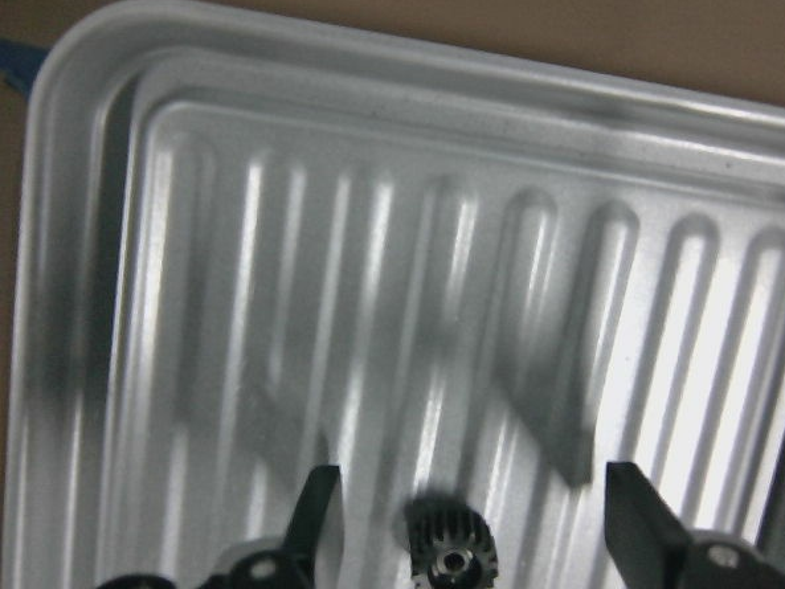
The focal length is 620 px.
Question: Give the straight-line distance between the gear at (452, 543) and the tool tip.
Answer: approx. 0.6 in

